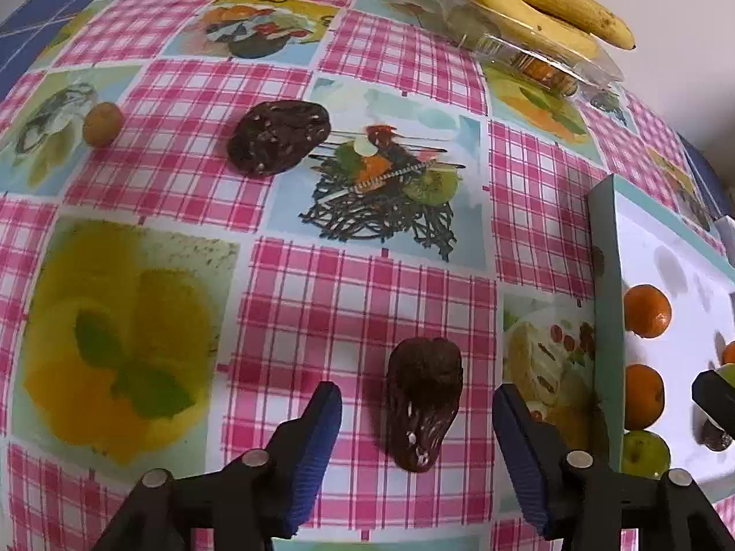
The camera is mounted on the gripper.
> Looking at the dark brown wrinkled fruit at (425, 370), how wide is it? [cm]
2.8
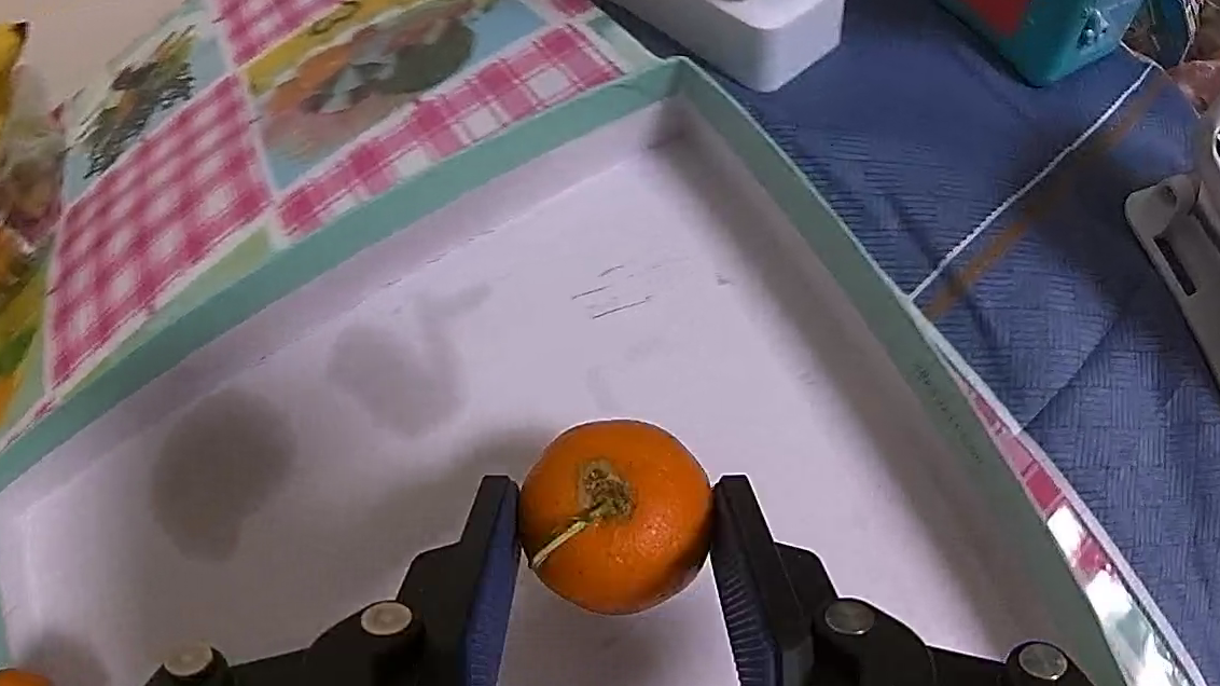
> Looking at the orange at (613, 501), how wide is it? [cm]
3.2
